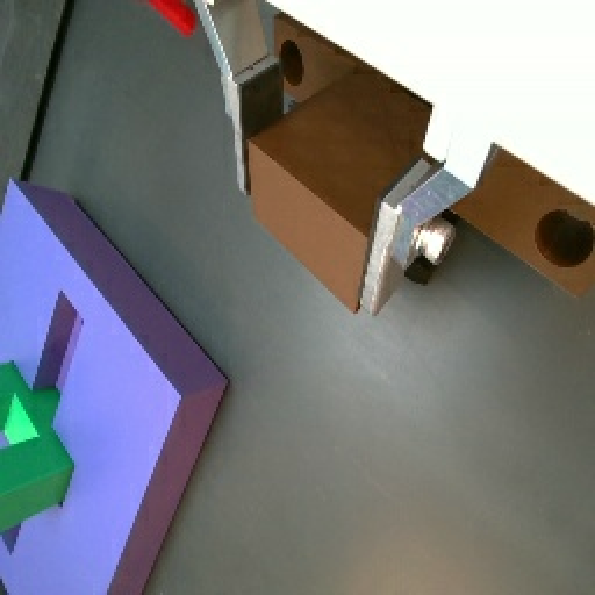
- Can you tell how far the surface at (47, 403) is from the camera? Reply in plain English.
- Its depth is about 30.0cm.
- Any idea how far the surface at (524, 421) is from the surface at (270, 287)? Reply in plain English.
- Around 16.3cm, point to point.
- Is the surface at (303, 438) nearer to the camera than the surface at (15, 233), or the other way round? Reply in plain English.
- The surface at (303, 438).
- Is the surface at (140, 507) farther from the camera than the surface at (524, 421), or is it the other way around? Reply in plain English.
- The surface at (140, 507) sits farther back.
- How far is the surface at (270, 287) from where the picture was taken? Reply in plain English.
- Its depth is about 25.9cm.
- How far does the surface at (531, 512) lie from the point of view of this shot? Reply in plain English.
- I'd estimate 18.9cm.
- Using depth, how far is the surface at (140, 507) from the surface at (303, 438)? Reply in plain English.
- Somewhere around 11.5cm.
